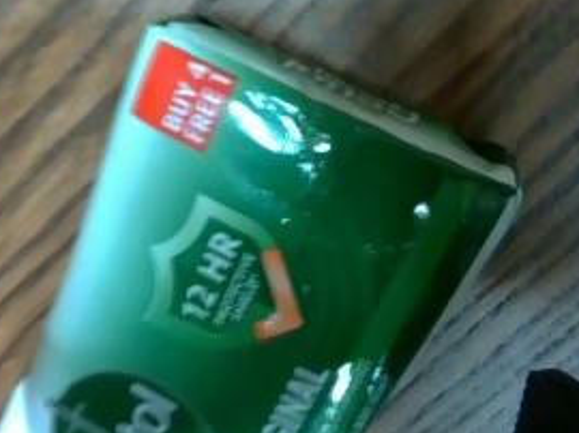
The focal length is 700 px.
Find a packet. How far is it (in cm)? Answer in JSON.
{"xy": [297, 219], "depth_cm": 8.9}
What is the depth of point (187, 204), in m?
0.092
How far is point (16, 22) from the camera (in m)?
0.125
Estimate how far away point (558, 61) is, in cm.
10.5
